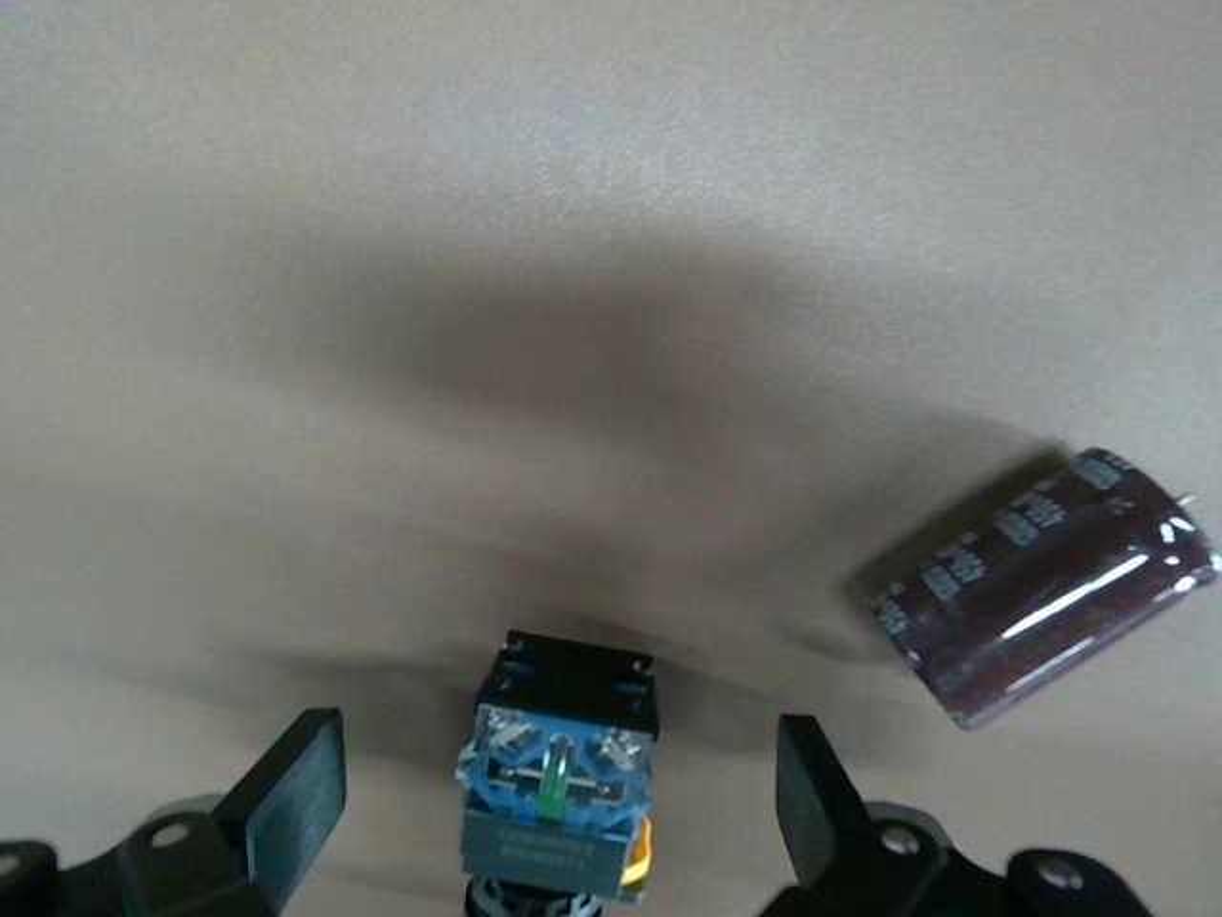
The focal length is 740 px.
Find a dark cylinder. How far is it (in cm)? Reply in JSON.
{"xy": [1093, 549], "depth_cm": 12.6}
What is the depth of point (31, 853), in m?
0.103
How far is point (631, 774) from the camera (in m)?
0.136
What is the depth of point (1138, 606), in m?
0.125
